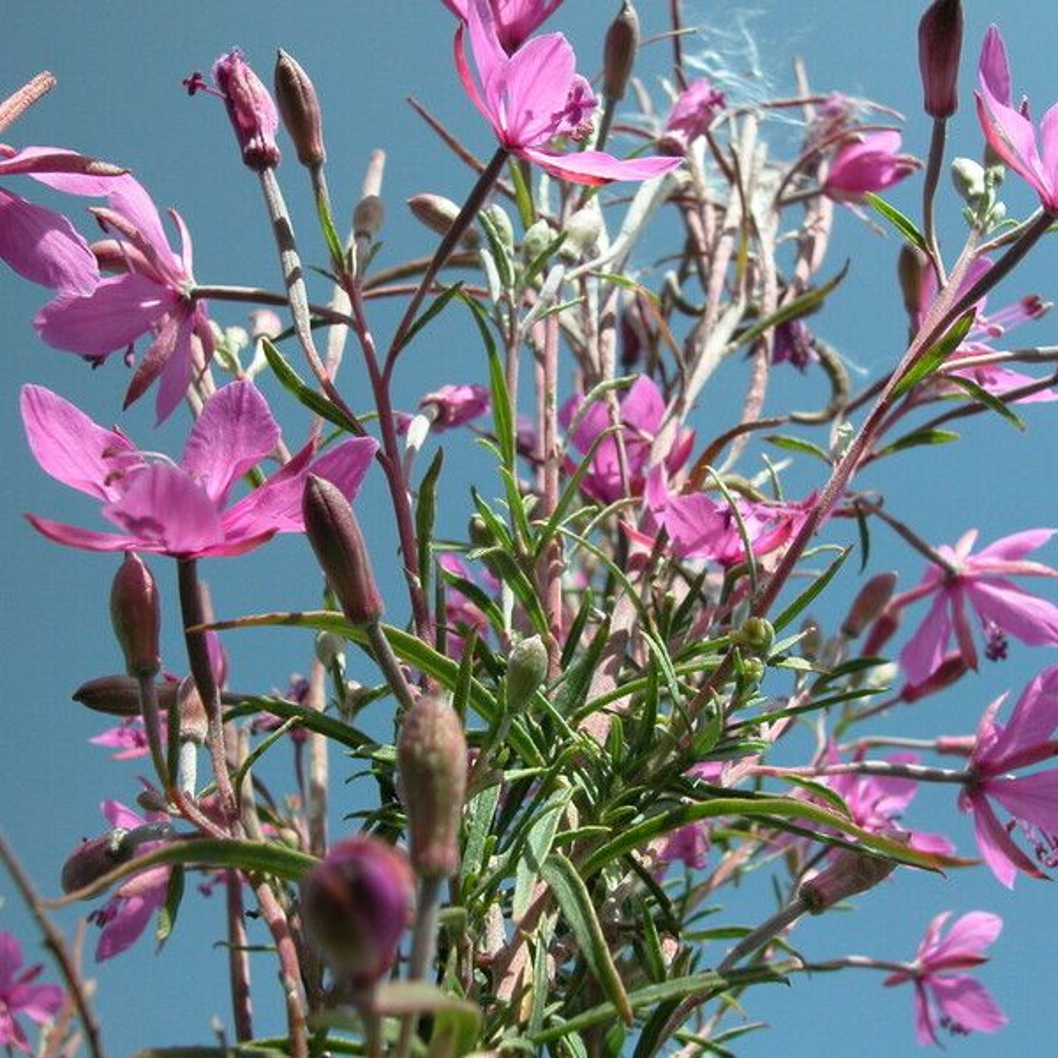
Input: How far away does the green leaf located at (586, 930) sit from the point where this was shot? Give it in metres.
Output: Its depth is about 0.145 metres.
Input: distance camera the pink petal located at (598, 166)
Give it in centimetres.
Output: Its depth is about 17.6 centimetres.
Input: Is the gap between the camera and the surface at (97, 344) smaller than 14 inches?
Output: yep
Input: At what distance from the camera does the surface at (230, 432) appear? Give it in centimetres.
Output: Maybe 15.3 centimetres.
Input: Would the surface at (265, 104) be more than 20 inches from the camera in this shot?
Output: nope
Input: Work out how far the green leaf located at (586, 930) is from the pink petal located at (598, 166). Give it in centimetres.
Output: They're about 7.5 centimetres apart.
